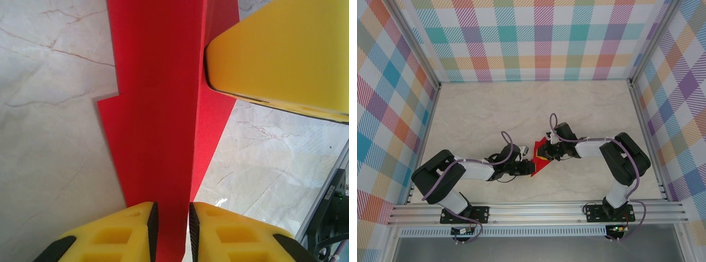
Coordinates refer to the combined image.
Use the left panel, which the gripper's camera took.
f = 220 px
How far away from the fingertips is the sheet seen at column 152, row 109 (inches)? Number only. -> 1.8
